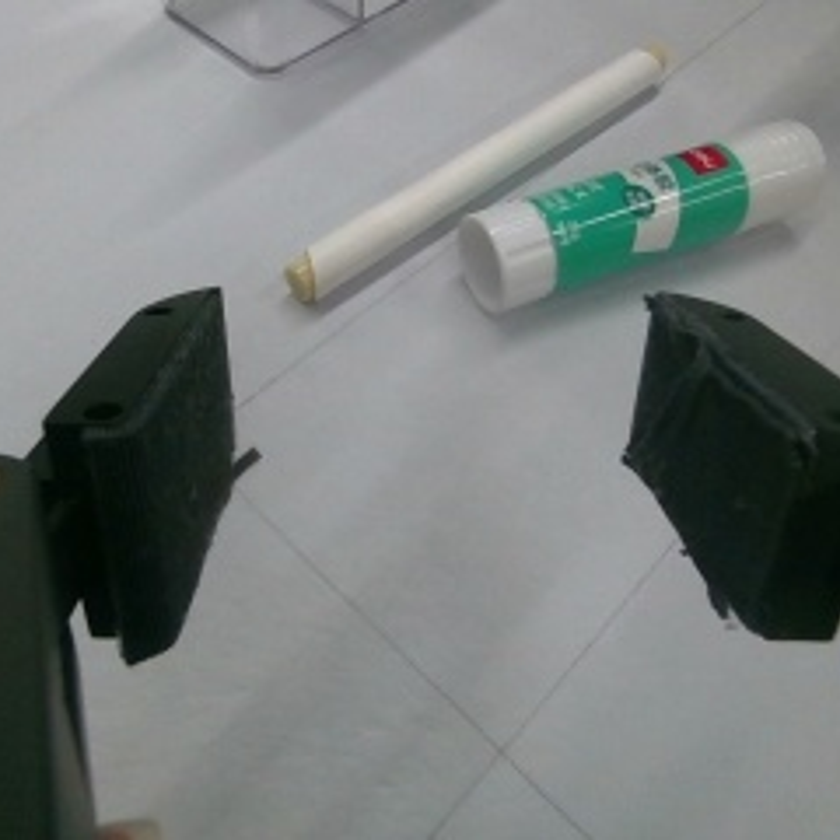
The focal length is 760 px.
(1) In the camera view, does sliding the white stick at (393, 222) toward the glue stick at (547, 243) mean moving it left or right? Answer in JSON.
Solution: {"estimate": "right"}
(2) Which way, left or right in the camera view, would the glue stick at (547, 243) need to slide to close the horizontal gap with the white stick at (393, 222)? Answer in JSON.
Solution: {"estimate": "left"}
